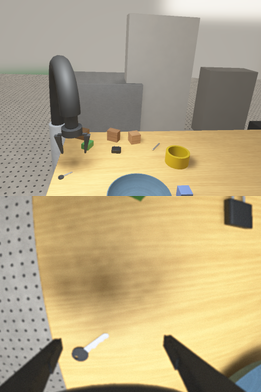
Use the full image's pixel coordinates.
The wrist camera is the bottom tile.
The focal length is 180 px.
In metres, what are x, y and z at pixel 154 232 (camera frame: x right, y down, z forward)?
(0.025, -0.061, 0.174)

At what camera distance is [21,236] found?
2.364 ft

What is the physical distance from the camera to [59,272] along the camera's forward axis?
0.560 feet

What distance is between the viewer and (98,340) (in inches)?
7.65

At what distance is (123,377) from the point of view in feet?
0.714

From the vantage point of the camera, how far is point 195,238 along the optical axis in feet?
0.598

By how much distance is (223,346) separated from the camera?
0.230m

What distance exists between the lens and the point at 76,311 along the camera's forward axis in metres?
0.185

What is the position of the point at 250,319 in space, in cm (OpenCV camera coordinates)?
(17.7, 4.0, 22.7)

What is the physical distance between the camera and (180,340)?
0.214m

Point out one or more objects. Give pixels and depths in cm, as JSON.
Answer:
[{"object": "bowl", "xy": [257, 390], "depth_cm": 27.1}, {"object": "key", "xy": [85, 350], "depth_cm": 19.5}, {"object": "plug", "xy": [238, 212], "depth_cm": 16.5}]
